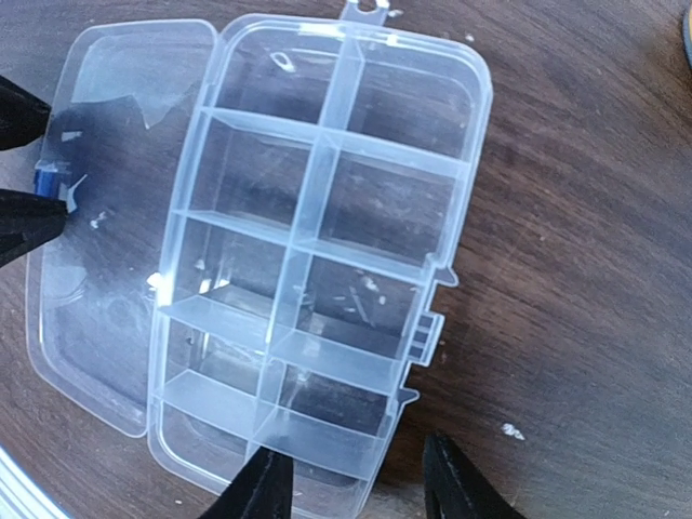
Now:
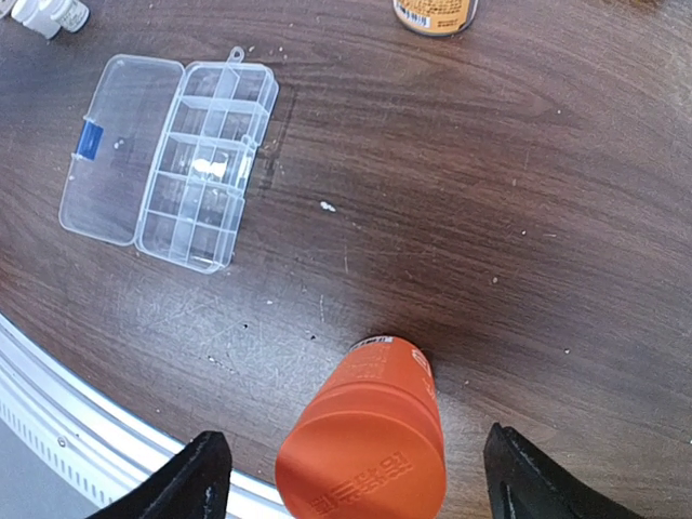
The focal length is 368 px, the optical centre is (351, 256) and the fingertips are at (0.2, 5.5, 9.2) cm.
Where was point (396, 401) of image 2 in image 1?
out of view
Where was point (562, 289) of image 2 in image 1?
out of view
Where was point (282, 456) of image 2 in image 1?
out of view
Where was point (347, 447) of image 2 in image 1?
out of view
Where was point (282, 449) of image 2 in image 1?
out of view
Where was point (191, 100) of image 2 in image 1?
[244, 118]
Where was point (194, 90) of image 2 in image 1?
[239, 84]
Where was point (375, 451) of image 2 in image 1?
out of view
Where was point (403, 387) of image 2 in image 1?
out of view
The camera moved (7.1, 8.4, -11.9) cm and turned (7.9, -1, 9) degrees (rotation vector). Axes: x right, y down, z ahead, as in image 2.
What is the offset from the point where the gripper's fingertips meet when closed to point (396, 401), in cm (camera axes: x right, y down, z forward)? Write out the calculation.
In image 1: out of view, so can't triangulate
Estimated depth ~ 10.3 cm
Right of the camera ~ 1.3 cm
Down from the camera ~ 4.3 cm
From the fingertips = (right, down, depth) - fingertips = (1.3, 4.3, 10.3) - (0.2, 5.5, 9.2) = (1.1, -1.2, 1.1) cm
Is that point where the fingertips would close? maybe
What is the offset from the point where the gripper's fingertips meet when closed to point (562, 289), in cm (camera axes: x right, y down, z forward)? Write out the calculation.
In image 1: out of view, so can't triangulate
Estimated depth ~ 18.3 cm
Right of the camera ~ 11.9 cm
Down from the camera ~ 1.8 cm
From the fingertips = (right, down, depth) - fingertips = (11.9, 1.8, 18.3) - (0.2, 5.5, 9.2) = (11.7, -3.7, 9.1) cm
Is that point where the fingertips would close? no
